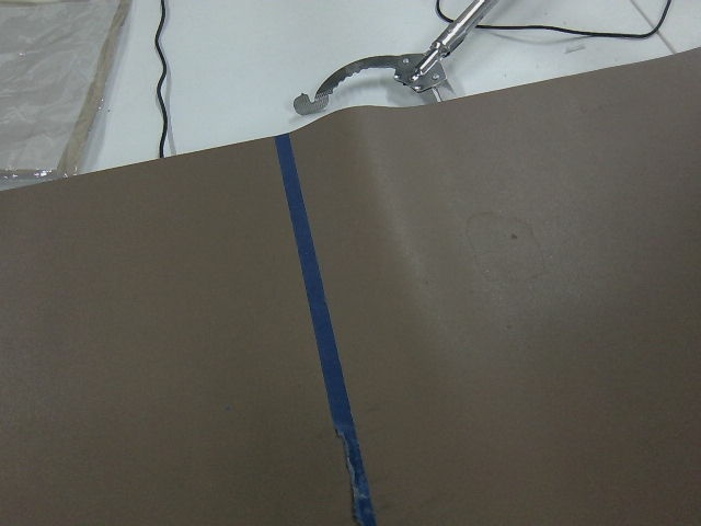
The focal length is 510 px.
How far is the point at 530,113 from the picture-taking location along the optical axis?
0.346 metres

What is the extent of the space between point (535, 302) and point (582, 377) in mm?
45

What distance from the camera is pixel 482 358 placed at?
0.873 feet

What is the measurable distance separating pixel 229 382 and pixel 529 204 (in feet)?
0.669

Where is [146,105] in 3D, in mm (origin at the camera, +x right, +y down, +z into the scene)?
(-207, -162, 516)

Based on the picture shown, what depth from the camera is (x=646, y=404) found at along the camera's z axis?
0.821ft

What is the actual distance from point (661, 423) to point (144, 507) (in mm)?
251

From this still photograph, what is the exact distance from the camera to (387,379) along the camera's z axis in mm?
263

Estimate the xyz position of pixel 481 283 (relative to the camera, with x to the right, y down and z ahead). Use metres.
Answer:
(0.073, 0.010, 0.287)

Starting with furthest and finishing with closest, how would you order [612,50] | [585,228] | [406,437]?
[612,50]
[585,228]
[406,437]

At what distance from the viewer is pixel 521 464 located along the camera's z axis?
0.789 feet

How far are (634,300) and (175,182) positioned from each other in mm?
285

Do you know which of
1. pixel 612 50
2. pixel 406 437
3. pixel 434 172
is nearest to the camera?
pixel 406 437

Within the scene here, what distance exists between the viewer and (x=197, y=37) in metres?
0.564

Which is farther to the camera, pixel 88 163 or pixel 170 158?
pixel 88 163

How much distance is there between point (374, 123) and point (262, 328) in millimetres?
160

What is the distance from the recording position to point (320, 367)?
10.59 inches

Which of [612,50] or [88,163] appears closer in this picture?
[88,163]

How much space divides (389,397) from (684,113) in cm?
27.6

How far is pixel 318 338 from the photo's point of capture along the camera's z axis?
0.277 metres

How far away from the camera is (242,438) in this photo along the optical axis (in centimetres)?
25.4

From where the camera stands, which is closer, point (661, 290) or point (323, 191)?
point (661, 290)

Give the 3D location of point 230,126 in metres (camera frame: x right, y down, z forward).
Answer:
(-0.117, -0.136, 0.497)
